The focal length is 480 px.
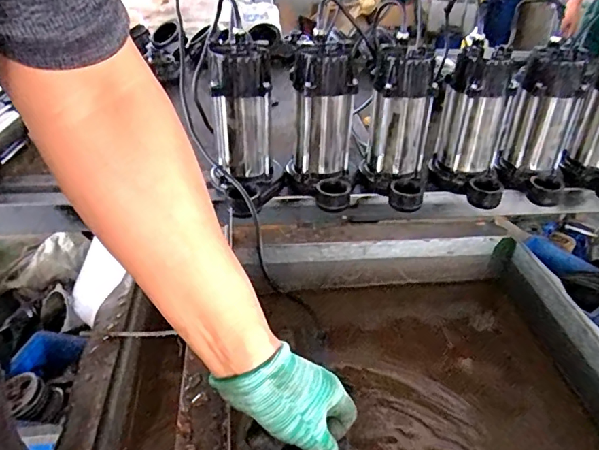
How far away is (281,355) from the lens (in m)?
0.403

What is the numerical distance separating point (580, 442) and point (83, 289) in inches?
51.28

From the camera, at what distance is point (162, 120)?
0.380 metres

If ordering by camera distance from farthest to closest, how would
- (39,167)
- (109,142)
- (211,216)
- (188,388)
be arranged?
(39,167), (188,388), (211,216), (109,142)

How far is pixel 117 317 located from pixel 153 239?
0.240 meters

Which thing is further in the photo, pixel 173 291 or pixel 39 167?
pixel 39 167

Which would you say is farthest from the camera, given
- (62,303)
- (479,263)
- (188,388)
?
(62,303)

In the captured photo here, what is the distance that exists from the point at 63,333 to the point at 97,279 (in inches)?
6.66

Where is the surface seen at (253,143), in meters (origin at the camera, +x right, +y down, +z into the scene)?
(-0.071, -0.128, 0.761)

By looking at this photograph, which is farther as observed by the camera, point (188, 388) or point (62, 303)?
point (62, 303)

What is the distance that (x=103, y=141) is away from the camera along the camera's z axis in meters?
0.358

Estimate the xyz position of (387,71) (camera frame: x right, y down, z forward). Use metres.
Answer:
(0.132, -0.231, 0.712)

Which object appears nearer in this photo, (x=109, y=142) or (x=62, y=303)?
(x=109, y=142)

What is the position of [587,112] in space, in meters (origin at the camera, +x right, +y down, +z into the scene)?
(0.510, -0.199, 0.813)

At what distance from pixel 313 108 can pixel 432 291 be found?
35.1 centimetres

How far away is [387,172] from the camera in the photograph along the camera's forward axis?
2.628ft

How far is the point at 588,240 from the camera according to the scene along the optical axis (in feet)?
6.458

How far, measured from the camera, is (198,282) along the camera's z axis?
38.1cm

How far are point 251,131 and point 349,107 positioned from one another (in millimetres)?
158

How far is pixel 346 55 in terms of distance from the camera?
0.703 meters

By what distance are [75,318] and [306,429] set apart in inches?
47.11

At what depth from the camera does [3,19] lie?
0.952ft

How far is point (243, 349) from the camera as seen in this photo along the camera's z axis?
15.33 inches
